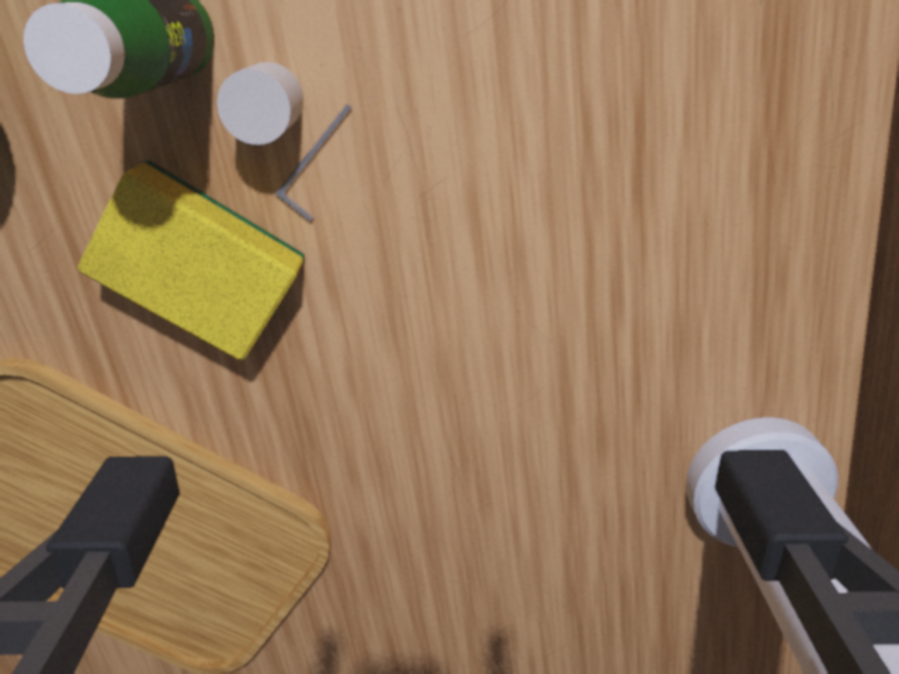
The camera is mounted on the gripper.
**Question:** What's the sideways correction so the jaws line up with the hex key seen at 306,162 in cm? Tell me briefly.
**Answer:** Something like 7.2 centimeters left.

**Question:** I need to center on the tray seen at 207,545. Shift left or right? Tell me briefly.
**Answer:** Looks like left.

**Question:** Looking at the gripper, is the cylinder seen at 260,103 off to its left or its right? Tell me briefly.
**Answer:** Going by the photo, left.

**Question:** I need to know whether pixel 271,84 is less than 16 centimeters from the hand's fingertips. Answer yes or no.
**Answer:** No.

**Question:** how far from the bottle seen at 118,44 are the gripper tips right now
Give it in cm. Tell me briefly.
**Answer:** Close to 23.9 centimeters.

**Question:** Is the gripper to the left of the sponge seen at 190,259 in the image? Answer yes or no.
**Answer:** No.

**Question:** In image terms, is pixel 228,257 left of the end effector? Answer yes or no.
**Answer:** Yes.

